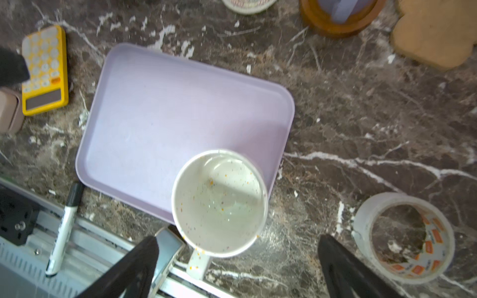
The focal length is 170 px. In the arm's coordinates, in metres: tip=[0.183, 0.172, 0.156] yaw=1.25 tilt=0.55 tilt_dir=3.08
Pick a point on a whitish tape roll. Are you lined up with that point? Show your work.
Whitish tape roll: at (421, 269)
Going straight down, the gripper lands at: (251, 194)
Error right in the picture ≈ 0.198 m
Error up in the picture ≈ -0.075 m
Picture right, in the arm's axes = (cos(yaw), sin(yaw)) = (cos(1.25), sin(1.25)) = (0.315, 0.949)
Picture up, in the arm's axes = (-sin(yaw), cos(yaw)) = (-0.949, 0.315)
Move = error right · picture right + error up · picture up = 0.198 · (0.315, 0.949) + (-0.075) · (-0.949, 0.315) = (0.134, 0.164) m
New position = tip + move = (0.183, 0.172) + (0.134, 0.164) = (0.317, 0.336) m
Distance to move = √(0.134² + 0.164²) = 0.212 m
Lined up (within 0.02 m)? 0.212 ≥ 0.02, so no
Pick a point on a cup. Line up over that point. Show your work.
Cup: at (219, 189)
Going straight down, the gripper lands at: (251, 194)
Error right in the picture ≈ -0.045 m
Error up in the picture ≈ 0.004 m
Picture right, in the arm's axes = (cos(yaw), sin(yaw)) = (cos(1.25), sin(1.25)) = (0.315, 0.949)
Picture up, in the arm's axes = (-sin(yaw), cos(yaw)) = (-0.949, 0.315)
Move = error right · picture right + error up · picture up = -0.045 · (0.315, 0.949) + 0.004 · (-0.949, 0.315) = (-0.018, -0.041) m
New position = tip + move = (0.183, 0.172) + (-0.018, -0.041) = (0.165, 0.131) m
Distance to move = √((-0.018)² + (-0.041)²) = 0.045 m
Lined up before the move (within 0.02 m)? 0.045 ≥ 0.02, so no
